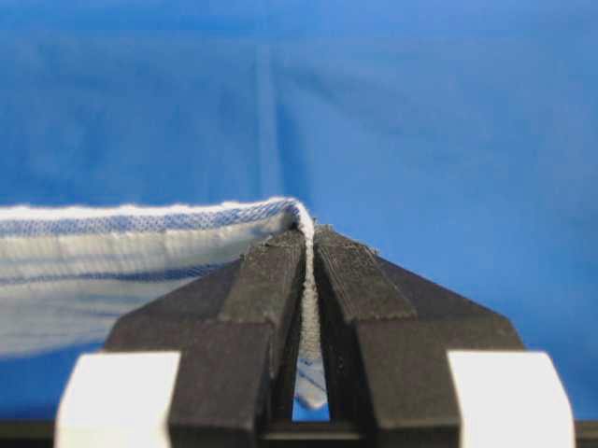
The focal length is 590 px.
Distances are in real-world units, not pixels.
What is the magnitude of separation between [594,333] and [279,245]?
0.274 metres

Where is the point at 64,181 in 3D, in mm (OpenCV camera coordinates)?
(-128, -22, 340)

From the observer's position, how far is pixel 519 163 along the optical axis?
14.59 inches

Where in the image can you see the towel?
[113, 262]

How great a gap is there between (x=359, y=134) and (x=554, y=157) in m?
0.125

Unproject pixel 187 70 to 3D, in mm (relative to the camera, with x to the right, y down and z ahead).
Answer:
(-64, -95, 377)

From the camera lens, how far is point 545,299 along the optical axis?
13.23 inches

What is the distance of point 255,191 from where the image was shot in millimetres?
347

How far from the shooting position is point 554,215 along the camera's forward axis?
358mm

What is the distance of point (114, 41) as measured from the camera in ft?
1.246

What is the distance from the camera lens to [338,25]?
0.400 meters

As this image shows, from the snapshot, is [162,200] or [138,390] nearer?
[138,390]

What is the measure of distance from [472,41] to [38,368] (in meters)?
0.336

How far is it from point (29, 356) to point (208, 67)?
0.659ft

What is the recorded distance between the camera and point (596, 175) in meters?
0.372

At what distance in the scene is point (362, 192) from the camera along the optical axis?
353mm

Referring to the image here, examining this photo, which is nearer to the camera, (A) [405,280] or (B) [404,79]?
(A) [405,280]

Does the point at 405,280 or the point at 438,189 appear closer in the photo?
the point at 405,280
